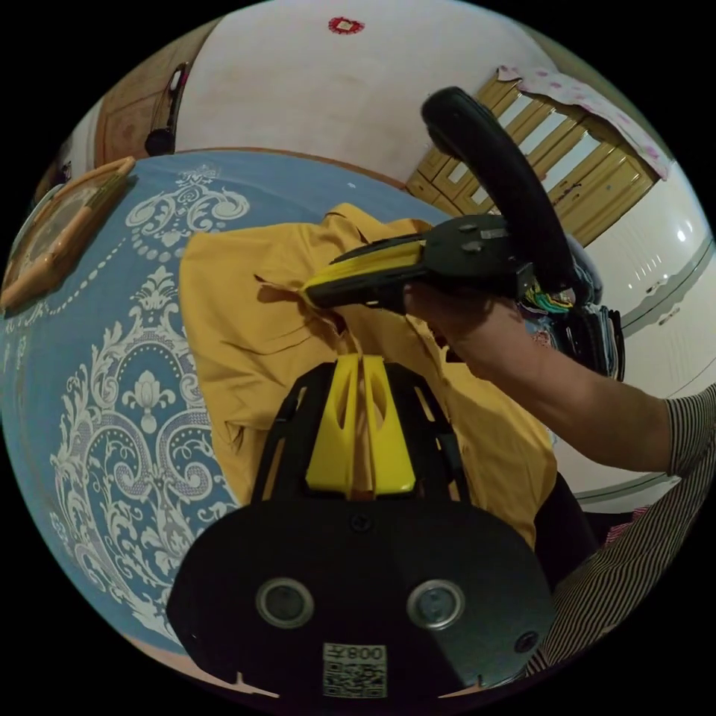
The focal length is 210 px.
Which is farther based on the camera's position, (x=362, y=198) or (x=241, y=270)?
(x=362, y=198)

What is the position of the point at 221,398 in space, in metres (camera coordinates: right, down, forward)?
(-0.149, 0.039, 0.192)

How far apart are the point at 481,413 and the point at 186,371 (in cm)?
49.1

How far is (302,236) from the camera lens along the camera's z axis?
0.333 metres

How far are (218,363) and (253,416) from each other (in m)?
0.070

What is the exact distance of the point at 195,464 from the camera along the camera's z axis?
16.8 cm

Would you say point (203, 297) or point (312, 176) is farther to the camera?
point (312, 176)

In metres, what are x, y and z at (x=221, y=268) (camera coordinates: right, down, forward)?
(-0.207, -0.138, 0.252)

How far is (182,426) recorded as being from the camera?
0.175 m

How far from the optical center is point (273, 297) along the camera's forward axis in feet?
0.849

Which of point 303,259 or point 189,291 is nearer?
point 189,291

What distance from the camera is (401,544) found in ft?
0.133

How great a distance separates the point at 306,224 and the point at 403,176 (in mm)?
2981

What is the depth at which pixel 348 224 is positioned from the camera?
35.6cm

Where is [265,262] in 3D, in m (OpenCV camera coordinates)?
(-0.151, -0.156, 0.289)

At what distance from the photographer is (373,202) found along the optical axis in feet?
1.775

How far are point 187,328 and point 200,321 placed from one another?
0.019 metres

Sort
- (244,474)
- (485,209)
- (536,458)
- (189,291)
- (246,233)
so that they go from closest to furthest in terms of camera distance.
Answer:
1. (244,474)
2. (189,291)
3. (246,233)
4. (536,458)
5. (485,209)

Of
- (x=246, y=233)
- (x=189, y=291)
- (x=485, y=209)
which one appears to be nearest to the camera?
(x=189, y=291)

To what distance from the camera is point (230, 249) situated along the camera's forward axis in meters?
0.265

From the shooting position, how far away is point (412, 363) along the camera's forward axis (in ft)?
1.085

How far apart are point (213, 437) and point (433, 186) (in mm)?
3029

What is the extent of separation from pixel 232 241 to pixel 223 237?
20 mm
